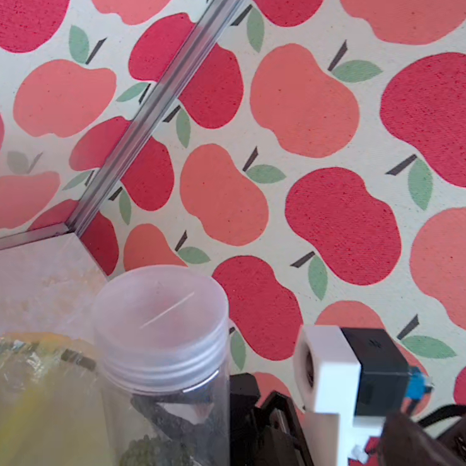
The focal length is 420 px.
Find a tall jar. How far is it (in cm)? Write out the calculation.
Pixel: (178, 459)
Opposite edges: (101, 384), (228, 384)
Apparent span = 228 - 101 = 127 px
True span ~ 5.5 cm
Depth = focal length * true span / apparent span = 420 * 5.5 / 127 = 18.2 cm
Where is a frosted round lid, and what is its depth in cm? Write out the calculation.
Pixel: (161, 349)
Opposite edges: (95, 338), (227, 319)
Apparent span = sqrt((227 - 95)**2 + (338 - 319)**2) = 133 px
True span ~ 5.6 cm
Depth = focal length * true span / apparent span = 420 * 5.6 / 133 = 17.7 cm
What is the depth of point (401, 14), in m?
0.599
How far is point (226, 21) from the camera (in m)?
0.723
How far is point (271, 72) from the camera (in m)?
0.700
